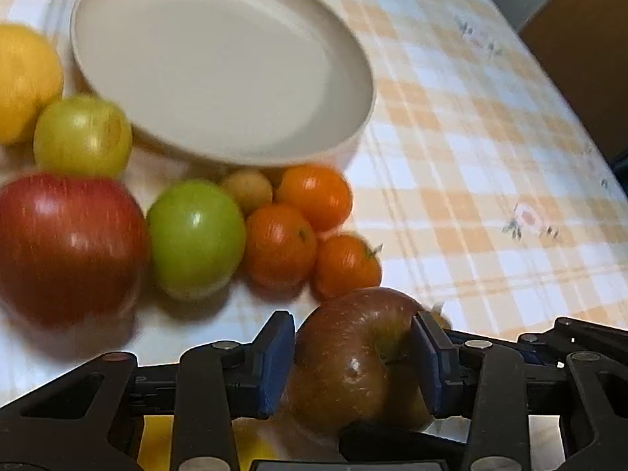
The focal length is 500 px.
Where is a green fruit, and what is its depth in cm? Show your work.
Position in the image: (197, 238)
Endpoints: (191, 179), (205, 297)
Span in pixels = √((205 − 191)² + (297 − 179)²) = 119 px
Physical span ≈ 4.9 cm
Depth = focal length × physical span ÷ span in pixels = 500 × 4.9 ÷ 119 = 20.6 cm
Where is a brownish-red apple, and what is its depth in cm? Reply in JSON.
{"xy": [352, 367], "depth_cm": 15.0}
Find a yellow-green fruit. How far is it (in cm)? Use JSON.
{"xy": [81, 136], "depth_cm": 18.2}
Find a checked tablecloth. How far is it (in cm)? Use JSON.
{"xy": [492, 169], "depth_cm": 38.3}
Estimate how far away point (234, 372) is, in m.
0.103
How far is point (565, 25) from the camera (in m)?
0.799
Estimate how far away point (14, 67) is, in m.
0.173
